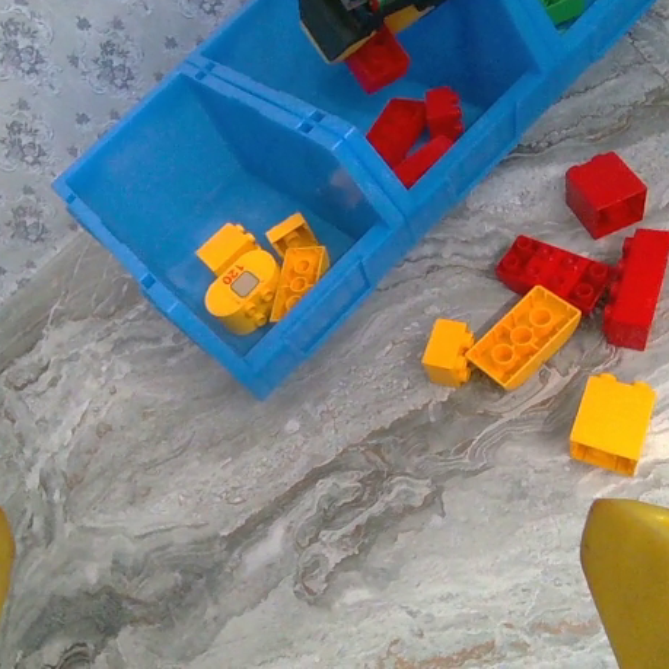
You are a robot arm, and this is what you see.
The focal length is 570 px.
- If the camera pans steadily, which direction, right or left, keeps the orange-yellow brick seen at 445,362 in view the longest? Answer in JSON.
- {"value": "right"}
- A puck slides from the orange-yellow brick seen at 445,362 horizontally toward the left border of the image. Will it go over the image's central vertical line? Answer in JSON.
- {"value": "yes"}
